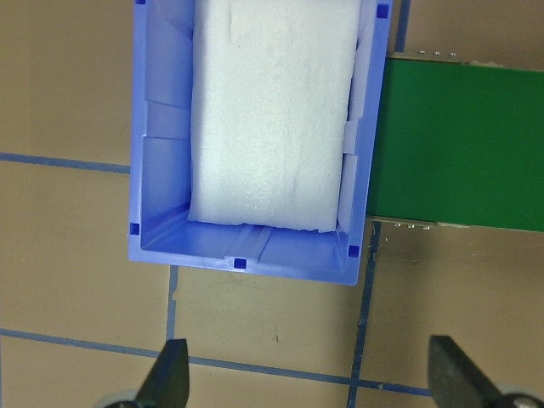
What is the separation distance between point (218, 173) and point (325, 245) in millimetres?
139

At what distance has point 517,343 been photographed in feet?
1.537

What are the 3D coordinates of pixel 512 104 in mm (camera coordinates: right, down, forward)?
(219, -94, 362)

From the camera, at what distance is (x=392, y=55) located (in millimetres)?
365

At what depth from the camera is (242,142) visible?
1.399 feet

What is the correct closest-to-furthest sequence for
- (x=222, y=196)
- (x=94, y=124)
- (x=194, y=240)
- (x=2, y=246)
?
1. (x=194, y=240)
2. (x=222, y=196)
3. (x=94, y=124)
4. (x=2, y=246)

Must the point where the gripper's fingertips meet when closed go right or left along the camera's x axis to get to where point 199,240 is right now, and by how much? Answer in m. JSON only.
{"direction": "left", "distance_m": 0.086}

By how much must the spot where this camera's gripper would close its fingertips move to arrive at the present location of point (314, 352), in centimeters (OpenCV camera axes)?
(3.8, 12.5, 33.1)

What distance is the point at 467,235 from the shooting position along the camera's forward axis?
0.453 metres

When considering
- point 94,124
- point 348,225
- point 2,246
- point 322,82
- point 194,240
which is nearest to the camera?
point 348,225

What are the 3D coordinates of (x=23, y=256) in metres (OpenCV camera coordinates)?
(-0.322, 0.065, 0.504)

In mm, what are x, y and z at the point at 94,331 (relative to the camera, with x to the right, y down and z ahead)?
(-234, 163, 512)

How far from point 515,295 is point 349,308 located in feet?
0.631

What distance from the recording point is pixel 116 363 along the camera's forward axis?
0.517 m

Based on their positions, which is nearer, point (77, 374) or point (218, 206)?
point (218, 206)

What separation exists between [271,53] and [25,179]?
34.1cm

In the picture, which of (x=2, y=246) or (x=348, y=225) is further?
(x=2, y=246)

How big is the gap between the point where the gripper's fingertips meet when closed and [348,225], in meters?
0.185

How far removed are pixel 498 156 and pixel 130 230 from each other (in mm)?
343

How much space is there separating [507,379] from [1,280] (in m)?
0.650

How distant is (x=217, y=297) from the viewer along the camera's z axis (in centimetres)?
49.0

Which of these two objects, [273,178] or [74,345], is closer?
[273,178]

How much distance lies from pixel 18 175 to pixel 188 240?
0.875ft

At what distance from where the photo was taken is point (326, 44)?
1.326 ft

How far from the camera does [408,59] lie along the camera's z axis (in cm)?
36.4

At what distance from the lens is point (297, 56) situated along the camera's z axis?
0.409m

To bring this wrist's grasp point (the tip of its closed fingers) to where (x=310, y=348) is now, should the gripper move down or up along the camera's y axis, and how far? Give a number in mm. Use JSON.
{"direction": "down", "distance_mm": 121}
